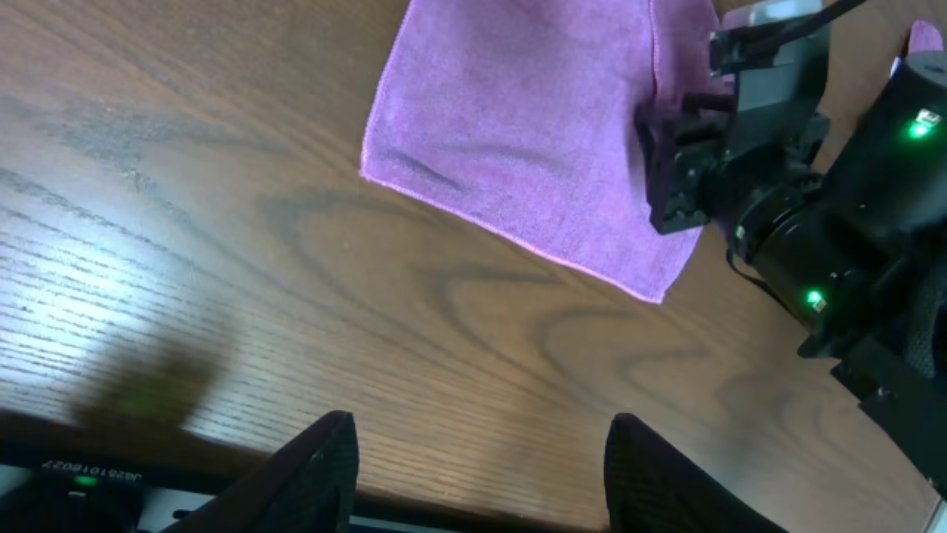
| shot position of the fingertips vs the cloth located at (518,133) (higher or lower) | lower |
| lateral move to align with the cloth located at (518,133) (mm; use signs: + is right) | 30 |
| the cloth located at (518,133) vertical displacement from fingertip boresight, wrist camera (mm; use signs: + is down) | -7 |
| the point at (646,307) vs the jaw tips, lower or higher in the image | higher |
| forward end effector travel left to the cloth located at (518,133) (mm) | 278 |
